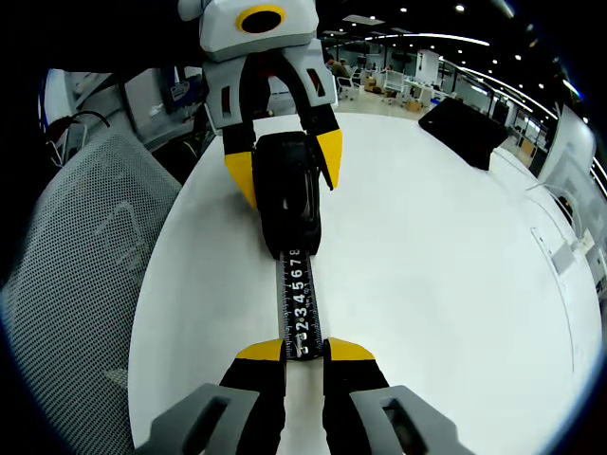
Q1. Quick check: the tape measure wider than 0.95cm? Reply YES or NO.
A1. YES.

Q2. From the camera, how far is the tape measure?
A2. ~13.0cm.

